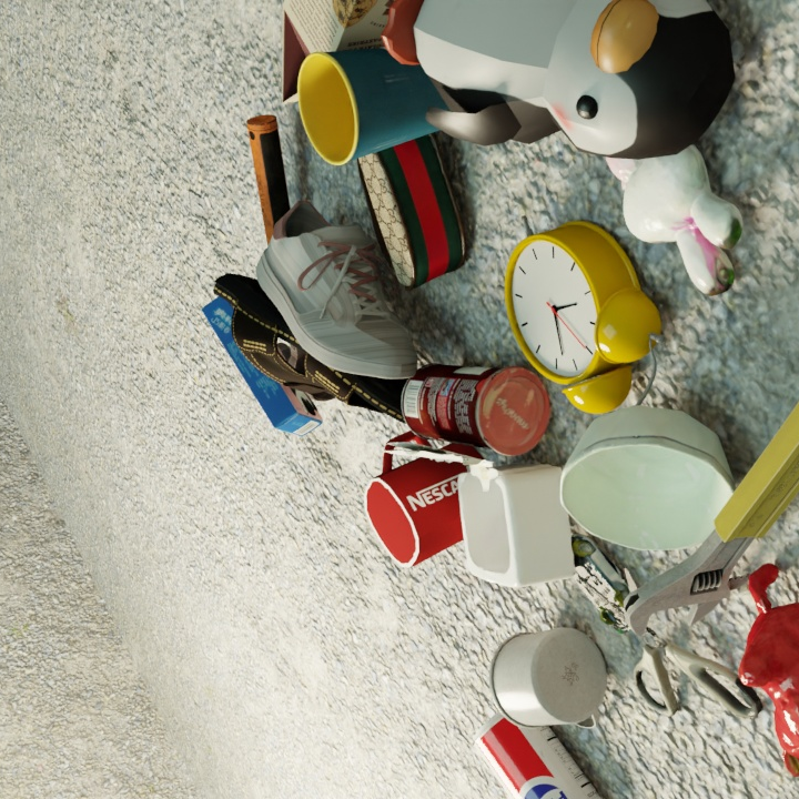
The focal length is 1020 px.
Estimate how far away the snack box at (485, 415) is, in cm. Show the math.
Edge pixels: (401, 409), (551, 411)
Physical size across the view ≈ 12.6 cm
Size in the image = √((551 − 401)² + (411 − 409)²) = 150 px
Depth = focal length × physical size / size in the image = 1020 × 12.6 / 150 = 85.7 cm
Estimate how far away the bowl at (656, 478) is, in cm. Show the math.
Edge pixels: (561, 478), (733, 478)
Physical size across the view ≈ 11.7 cm
Size in the image = 733 − 561 = 172 px
Depth = focal length × physical size / size in the image = 1020 × 11.7 / 172 = 69.4 cm
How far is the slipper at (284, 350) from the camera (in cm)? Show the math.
Edge pixels: (214, 290), (403, 419)
Physical size across the view ≈ 21.9 cm
Size in the image = √((403 − 214)² + (419 − 290)²) = 229 px
Depth = focal length × physical size / size in the image = 1020 × 21.9 / 229 = 97.5 cm
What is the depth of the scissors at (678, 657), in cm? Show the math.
Edge pixels: (576, 575), (759, 713)
Physical size across the view ≈ 17.7 cm
Size in the image = √((759 − 576)² + (713 − 575)²) = 229 px
Depth = focal length × physical size / size in the image = 1020 × 17.7 / 229 = 78.8 cm
